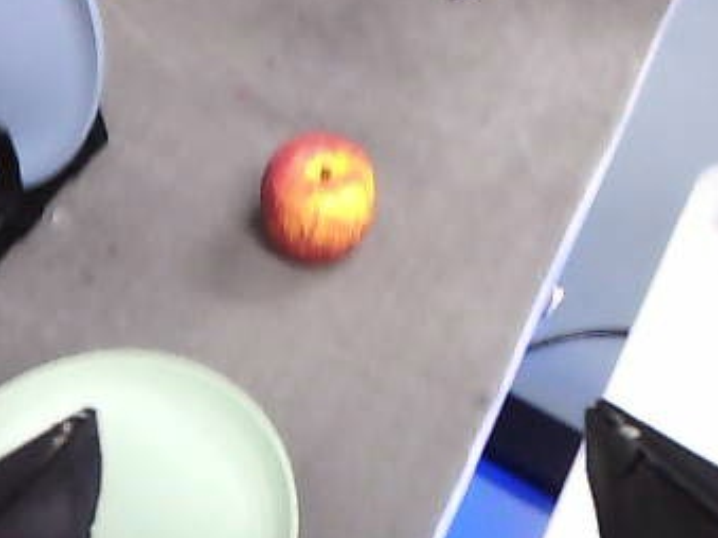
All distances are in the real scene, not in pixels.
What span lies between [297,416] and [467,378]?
99 millimetres

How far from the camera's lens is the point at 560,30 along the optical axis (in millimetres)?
714

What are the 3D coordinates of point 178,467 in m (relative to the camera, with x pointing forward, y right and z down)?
(0.514, -0.096, 0.105)

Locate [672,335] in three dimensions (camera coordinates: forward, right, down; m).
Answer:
(0.570, 0.184, 0.039)

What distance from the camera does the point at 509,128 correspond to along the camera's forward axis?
65.9 centimetres

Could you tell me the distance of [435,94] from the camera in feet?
2.221

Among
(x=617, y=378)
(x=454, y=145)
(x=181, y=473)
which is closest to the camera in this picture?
(x=181, y=473)

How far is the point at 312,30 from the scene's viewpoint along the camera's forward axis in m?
0.712

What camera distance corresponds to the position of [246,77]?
685 millimetres

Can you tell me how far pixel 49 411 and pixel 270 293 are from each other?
0.143 metres

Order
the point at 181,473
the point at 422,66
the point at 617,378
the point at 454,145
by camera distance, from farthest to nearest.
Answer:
the point at 422,66, the point at 454,145, the point at 617,378, the point at 181,473

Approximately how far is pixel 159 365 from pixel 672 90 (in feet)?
4.513

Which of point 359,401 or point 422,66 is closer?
point 359,401

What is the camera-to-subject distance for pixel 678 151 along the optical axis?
160.0cm

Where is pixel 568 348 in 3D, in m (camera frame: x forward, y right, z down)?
(1.389, 0.301, 0.114)

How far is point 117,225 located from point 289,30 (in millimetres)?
208

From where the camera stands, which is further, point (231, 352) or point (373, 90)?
point (373, 90)

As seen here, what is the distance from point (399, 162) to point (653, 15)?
0.242 meters

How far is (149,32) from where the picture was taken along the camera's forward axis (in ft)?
2.328

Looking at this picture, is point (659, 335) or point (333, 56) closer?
point (659, 335)

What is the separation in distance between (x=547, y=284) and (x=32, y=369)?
30.8 cm

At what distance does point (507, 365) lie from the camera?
21.96 inches

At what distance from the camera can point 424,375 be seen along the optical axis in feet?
1.813
